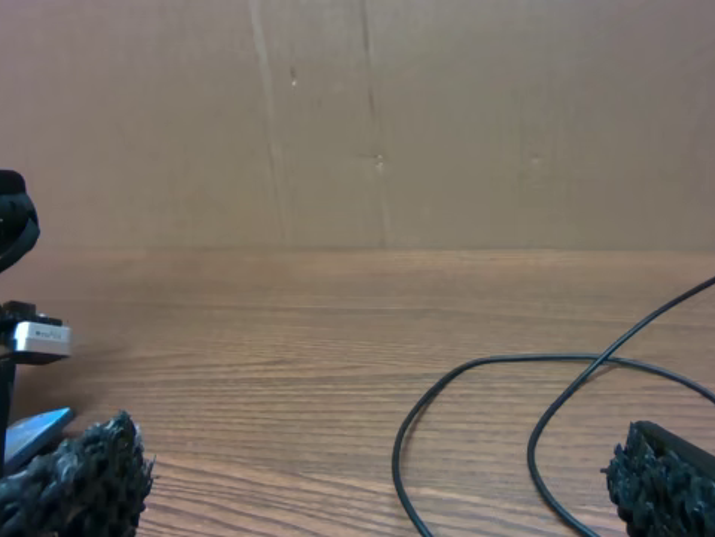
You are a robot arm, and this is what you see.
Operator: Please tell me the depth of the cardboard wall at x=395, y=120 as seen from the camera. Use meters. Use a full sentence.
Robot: From where the picture was taken, the cardboard wall at x=395, y=120 is about 0.587 metres away.
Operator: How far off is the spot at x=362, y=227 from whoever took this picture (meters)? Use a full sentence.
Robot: From the lens, the spot at x=362, y=227 is about 0.656 metres away.
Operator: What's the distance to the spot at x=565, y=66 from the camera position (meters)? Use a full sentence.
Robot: The spot at x=565, y=66 sits 0.508 metres from the camera.
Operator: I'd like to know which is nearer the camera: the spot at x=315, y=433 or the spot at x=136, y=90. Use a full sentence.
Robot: From the camera's viewpoint, the closer of the spot at x=315, y=433 and the spot at x=136, y=90 is the spot at x=315, y=433.
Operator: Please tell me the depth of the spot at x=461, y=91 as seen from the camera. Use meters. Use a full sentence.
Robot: The camera sees the spot at x=461, y=91 at a depth of 0.551 metres.
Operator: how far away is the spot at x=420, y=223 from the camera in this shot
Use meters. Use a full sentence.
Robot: The distance between the lens and the spot at x=420, y=223 is 0.629 metres.
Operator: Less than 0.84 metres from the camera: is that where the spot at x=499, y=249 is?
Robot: Yes.
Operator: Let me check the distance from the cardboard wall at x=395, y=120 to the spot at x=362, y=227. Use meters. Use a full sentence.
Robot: From the cardboard wall at x=395, y=120 to the spot at x=362, y=227 it is 0.148 metres.
